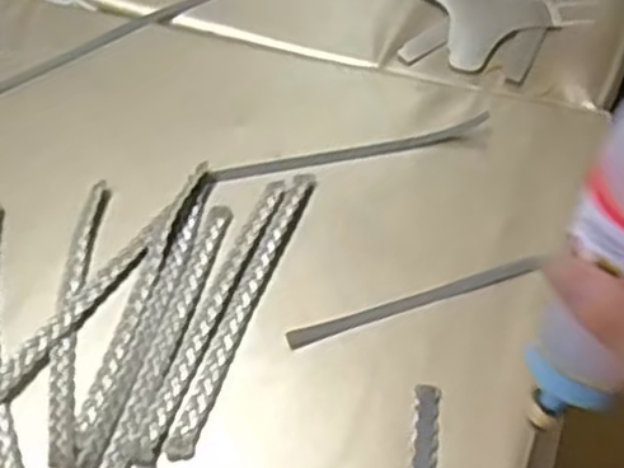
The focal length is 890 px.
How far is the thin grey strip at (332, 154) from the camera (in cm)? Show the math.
Endpoints: (211, 181), (484, 123)
Real size ≈ 17.3 cm
Size in pixels = sqrt((484 - 211)^2 + (181 - 123)^2) = 279 px
Depth = focal length * real size / size in pixels = 890 * 17.3 / 279 = 55.2 cm
